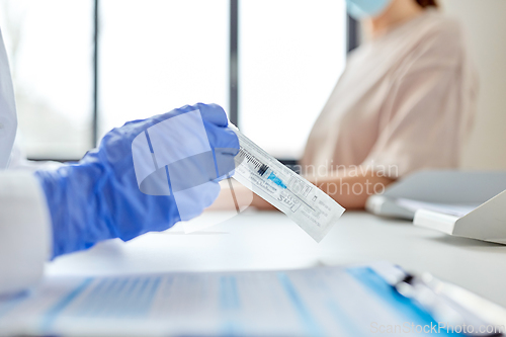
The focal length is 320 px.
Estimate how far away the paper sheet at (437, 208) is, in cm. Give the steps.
Edge pixels: (395, 201), (476, 208)
True size ≈ 10.9 cm
Size in the image = √((476 − 395)² + (208 − 201)²) = 81 px
Distance = focal length × true size / size in the image = 320 × 10.9 / 81 = 43.1 cm
